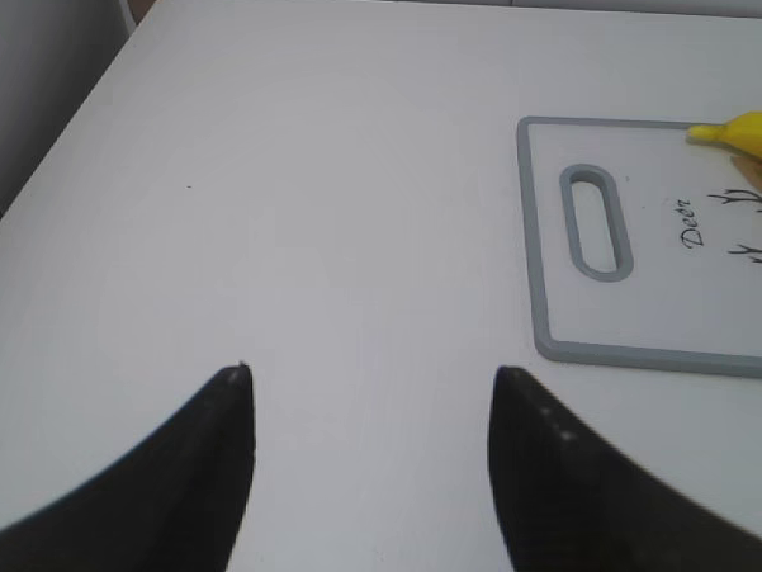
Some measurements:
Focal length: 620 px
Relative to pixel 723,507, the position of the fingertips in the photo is higher.
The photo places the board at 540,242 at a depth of 17.2 inches.
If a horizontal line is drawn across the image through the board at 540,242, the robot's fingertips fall below it.
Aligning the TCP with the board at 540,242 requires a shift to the right.
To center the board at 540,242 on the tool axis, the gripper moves 4.8 inches to the right and 3.0 inches down.
